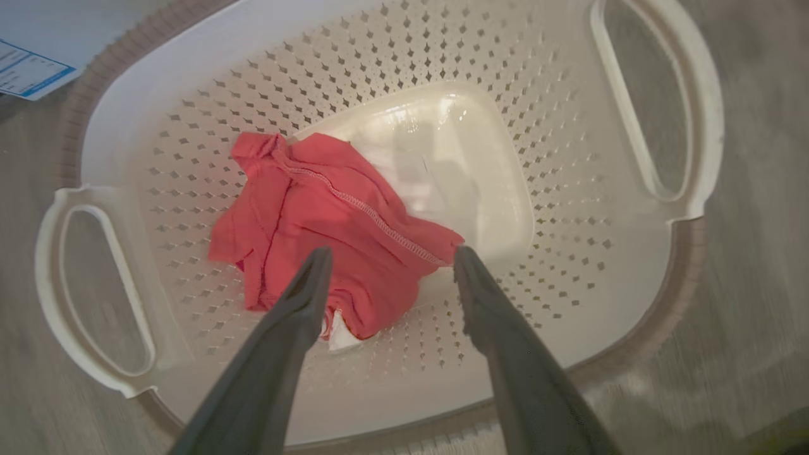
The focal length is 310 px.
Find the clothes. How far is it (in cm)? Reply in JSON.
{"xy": [316, 222], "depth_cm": 26.8}
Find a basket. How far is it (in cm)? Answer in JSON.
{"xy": [632, 265], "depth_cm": 15.6}
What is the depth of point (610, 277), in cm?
16.9
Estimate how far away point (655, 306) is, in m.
0.140
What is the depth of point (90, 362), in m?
0.150
